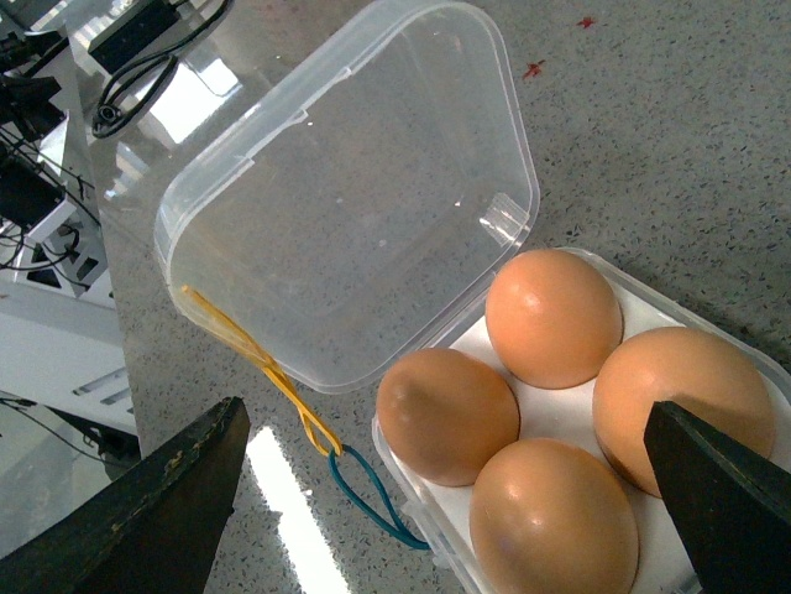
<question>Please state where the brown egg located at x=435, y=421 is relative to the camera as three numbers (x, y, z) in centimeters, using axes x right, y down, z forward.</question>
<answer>(1.2, 3.6, 14.8)</answer>
